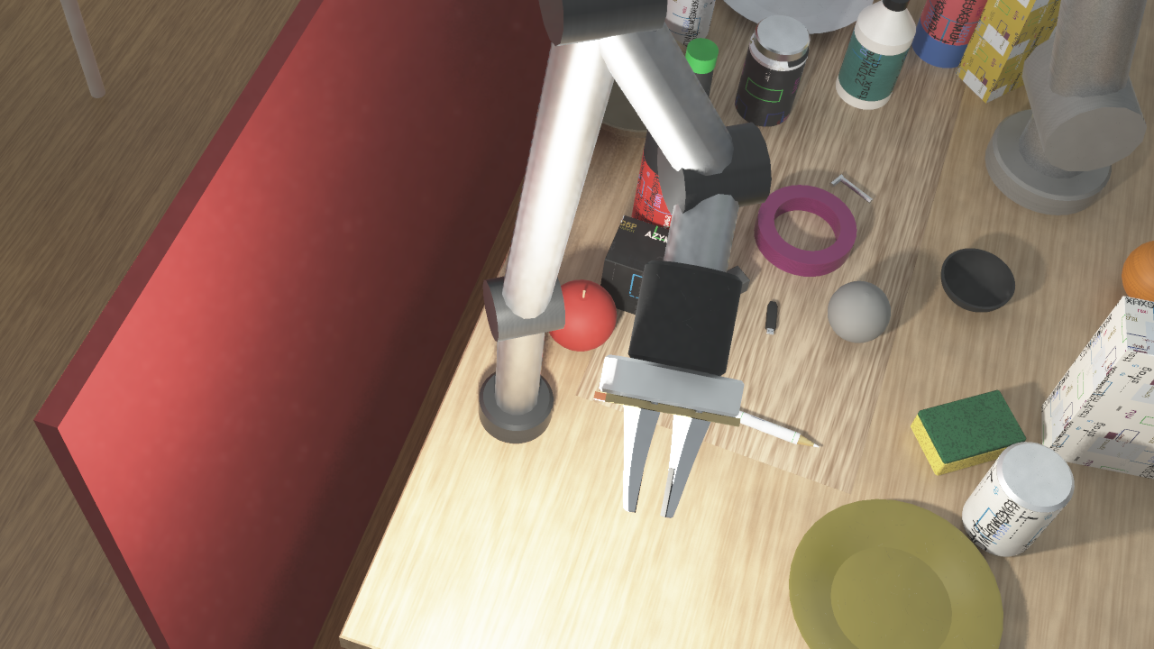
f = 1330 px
Between the plate seen at (892, 582) and the bottle seen at (875, 54), the distance is 0.63 m.
Between the sponge seen at (966, 432) and the hex key seen at (851, 187), the distance is 0.35 m.
Between the spot at (522, 361) and the spot at (1084, 196), the distance is 0.73 m.
Between the spot at (18, 437) and the spot at (992, 450), the distance is 1.59 m.
